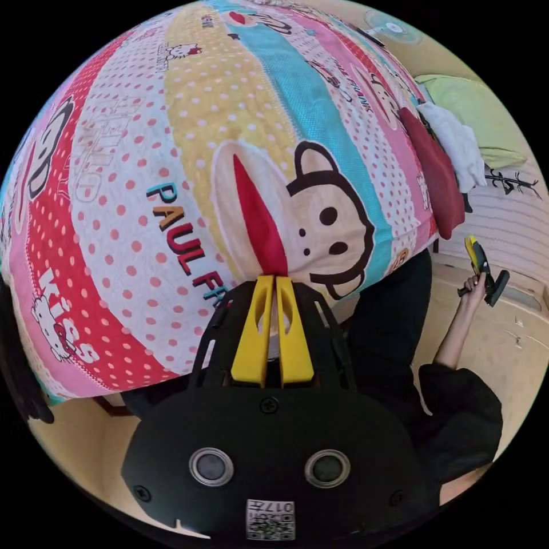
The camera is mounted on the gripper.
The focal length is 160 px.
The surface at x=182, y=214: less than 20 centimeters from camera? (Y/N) Y
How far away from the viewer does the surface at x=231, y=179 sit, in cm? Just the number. 11.4
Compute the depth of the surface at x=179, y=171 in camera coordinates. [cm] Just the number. 9.5
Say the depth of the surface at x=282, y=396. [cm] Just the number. 4.8
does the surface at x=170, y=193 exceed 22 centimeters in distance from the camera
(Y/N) N
